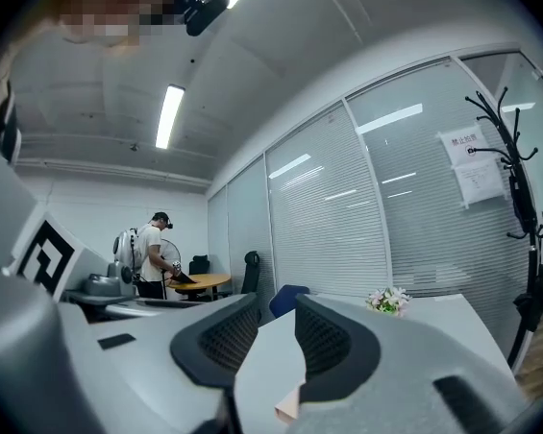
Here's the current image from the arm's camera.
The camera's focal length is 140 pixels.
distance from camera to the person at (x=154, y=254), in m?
Roughly 1.263 m
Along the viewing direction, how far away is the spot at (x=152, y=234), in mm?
Roughly 1294 mm
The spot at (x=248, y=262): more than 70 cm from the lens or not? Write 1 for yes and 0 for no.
1
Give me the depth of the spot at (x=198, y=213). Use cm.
Roughly 332.7 cm
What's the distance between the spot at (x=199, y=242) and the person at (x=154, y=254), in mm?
Roughly 1978 mm
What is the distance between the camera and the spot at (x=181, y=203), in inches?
Roughly 124.0 in
